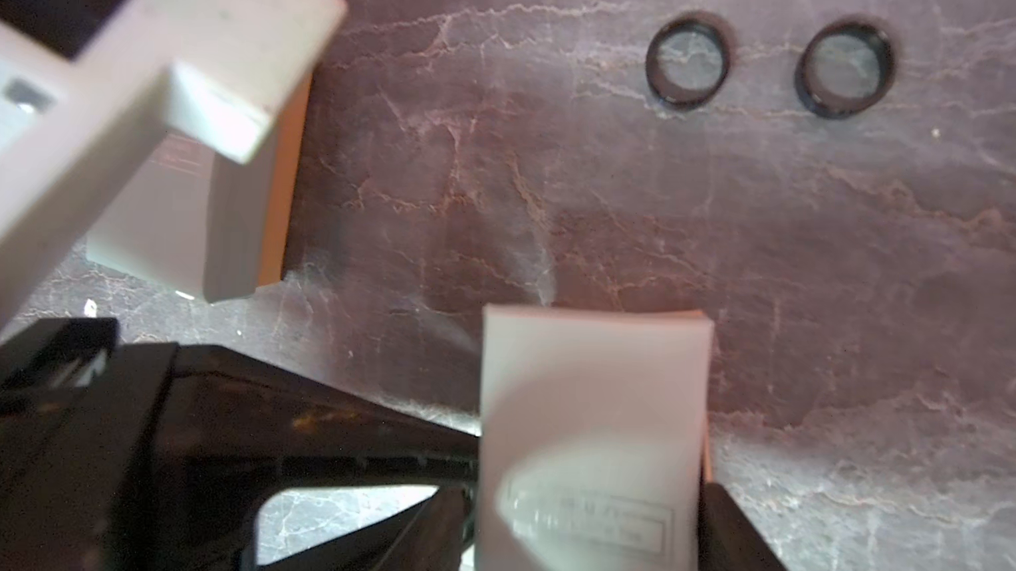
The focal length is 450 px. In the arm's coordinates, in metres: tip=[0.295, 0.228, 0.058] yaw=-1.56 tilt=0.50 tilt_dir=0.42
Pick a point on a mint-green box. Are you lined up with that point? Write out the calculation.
Mint-green box: pixel (591, 491)
Spot straight below the gripper: (573, 515)
Offset right in the picture ≈ 0.004 m
Offset up in the picture ≈ 0.007 m
Picture right, in the arm's axes = (cos(yaw), sin(yaw)) = (cos(-1.56), sin(-1.56)) = (0.011, -1.000)
Picture up, in the arm's axes = (-sin(yaw), cos(yaw)) = (1.000, 0.011)
Move = offset right × picture right + offset up × picture up = 0.004 × (0.011, -1.000) + 0.007 × (1.000, 0.011) = (0.007, -0.004) m
New position = tip + move = (0.295, 0.228) + (0.007, -0.004) = (0.302, 0.224) m
Distance to move = √(0.007² + (-0.004)²) = 0.008 m
Lined up (within 0.02 m)? 0.008 < 0.02, so yes
